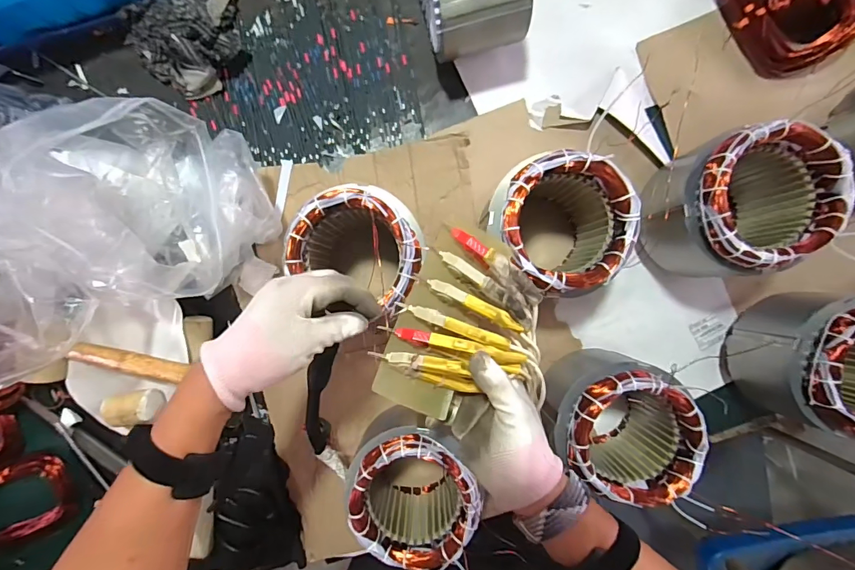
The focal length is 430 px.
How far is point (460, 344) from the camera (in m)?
0.363
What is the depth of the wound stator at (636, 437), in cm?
51.3
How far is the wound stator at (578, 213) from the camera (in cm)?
49.1
